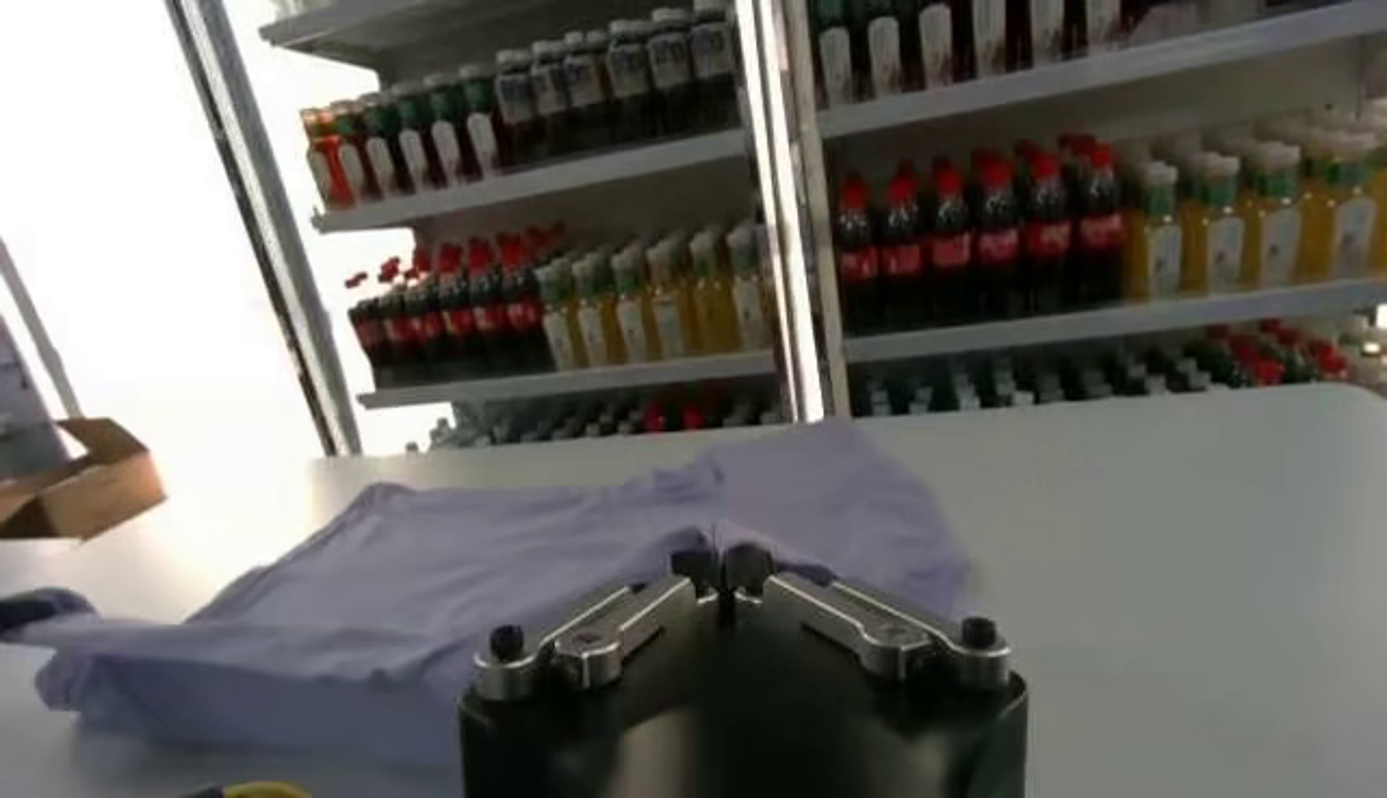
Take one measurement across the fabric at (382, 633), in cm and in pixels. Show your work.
True span: about 56.1 cm
Edge pixels: (89, 721), (911, 475)
Apparent span = sqrt((911 - 89)^2 + (721 - 475)^2) = 858 px
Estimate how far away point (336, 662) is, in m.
0.37
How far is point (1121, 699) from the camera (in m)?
0.33
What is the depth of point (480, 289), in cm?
133.7
